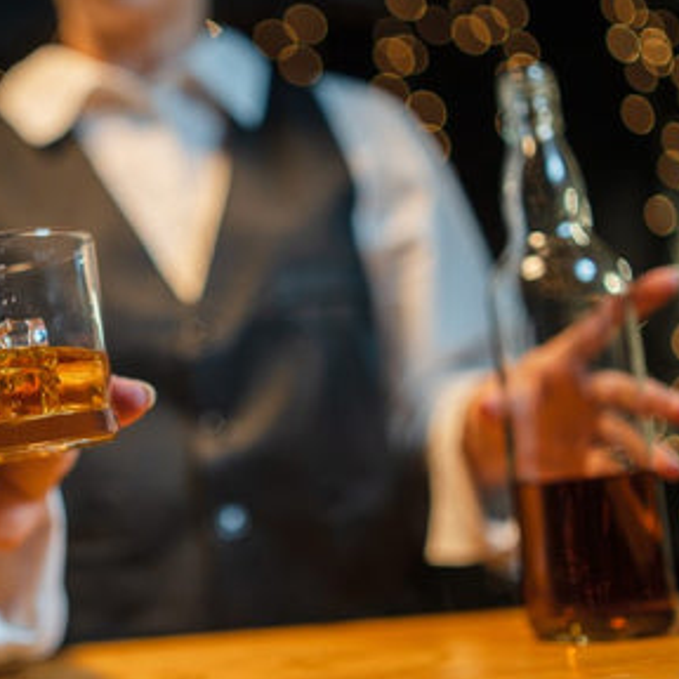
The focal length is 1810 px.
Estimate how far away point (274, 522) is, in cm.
118.3
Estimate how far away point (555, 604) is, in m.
0.823
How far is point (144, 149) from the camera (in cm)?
123.2
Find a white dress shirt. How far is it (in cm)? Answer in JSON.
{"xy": [175, 229], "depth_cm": 120.8}
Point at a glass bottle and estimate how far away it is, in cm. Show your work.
Pixel: (571, 392)
Endpoints: (529, 62), (604, 637)
Apparent size = √((604 - 529)² + (637 - 62)²) = 580 px
Actual size ≈ 27.2 cm
Depth = focal length × actual size / apparent size = 1810 × 27.2 / 580 = 84.9 cm
